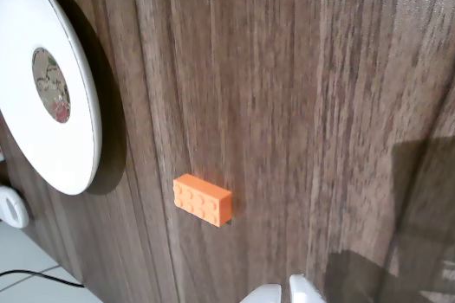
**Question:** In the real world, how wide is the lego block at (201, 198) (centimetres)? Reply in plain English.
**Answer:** Width-wise, the lego block at (201, 198) comes in at 2.0 centimetres.

